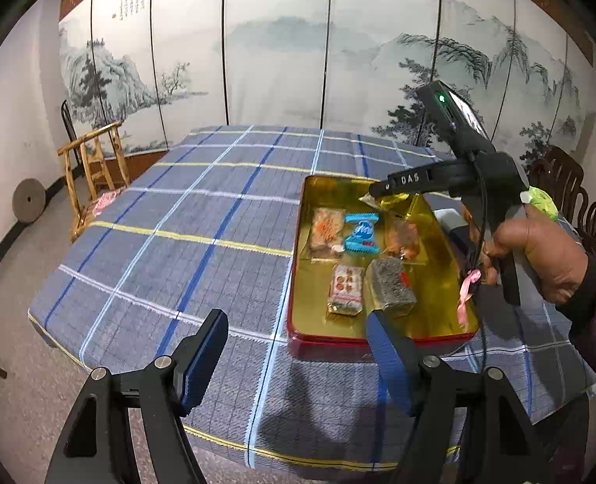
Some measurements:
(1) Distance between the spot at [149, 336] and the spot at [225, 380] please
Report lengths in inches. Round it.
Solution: Looks like 4 in.
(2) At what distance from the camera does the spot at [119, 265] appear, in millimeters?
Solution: Close to 262 mm.
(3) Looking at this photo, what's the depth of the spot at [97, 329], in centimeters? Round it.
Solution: Maybe 19 cm.
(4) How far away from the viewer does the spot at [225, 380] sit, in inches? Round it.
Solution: Its depth is about 7 in.
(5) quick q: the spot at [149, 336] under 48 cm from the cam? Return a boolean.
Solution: True
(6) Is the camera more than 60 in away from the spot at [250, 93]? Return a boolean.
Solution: False
